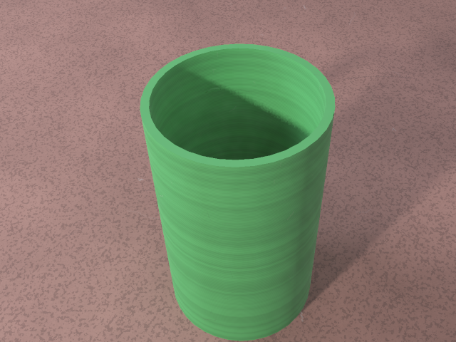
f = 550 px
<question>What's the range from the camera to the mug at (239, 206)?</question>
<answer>175 mm</answer>
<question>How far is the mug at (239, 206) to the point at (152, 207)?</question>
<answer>128 mm</answer>
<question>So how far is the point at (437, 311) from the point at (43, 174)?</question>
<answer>220 mm</answer>
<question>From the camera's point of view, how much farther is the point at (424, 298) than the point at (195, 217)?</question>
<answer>67 mm</answer>
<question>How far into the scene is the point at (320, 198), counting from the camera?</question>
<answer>202 mm</answer>
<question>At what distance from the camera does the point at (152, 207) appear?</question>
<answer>295 mm</answer>
